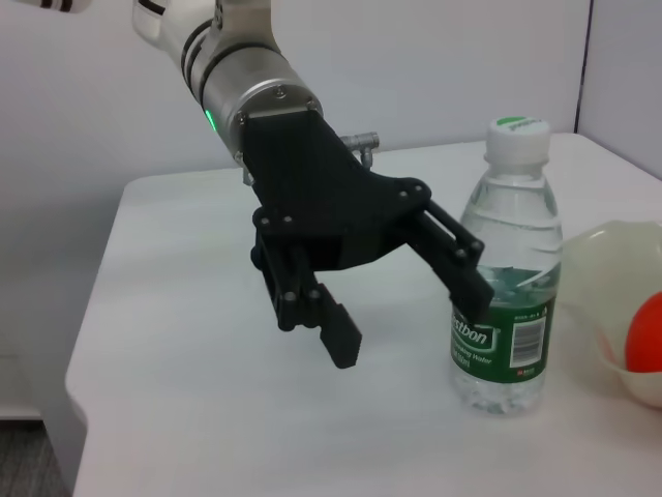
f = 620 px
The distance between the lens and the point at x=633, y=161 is 757 mm.
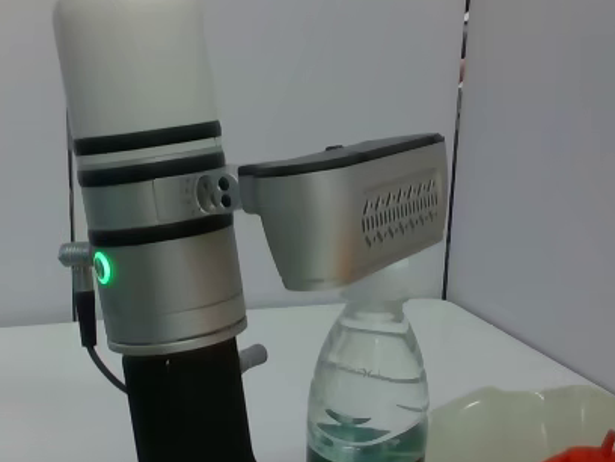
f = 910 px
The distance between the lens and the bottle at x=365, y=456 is 436 mm.
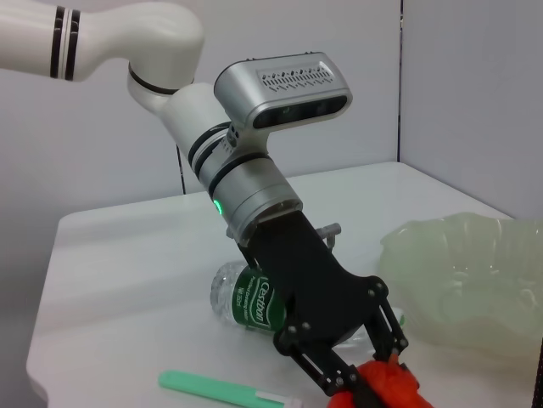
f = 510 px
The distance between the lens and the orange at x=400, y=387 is 315 mm.
